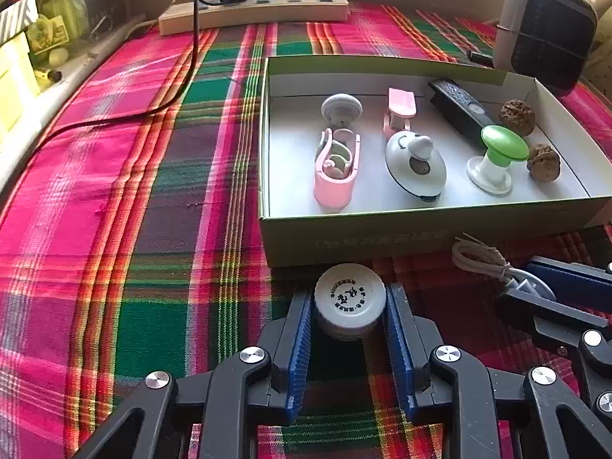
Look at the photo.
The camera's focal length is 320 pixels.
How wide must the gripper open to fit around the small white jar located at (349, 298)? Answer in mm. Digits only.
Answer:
25
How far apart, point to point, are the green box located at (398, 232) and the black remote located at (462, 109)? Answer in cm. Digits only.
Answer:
12.3
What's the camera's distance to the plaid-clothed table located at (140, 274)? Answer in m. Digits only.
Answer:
0.130
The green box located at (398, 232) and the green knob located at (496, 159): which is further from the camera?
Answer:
green knob
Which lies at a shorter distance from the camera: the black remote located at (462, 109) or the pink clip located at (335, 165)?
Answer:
pink clip
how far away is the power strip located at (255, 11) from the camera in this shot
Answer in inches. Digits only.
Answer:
13.1
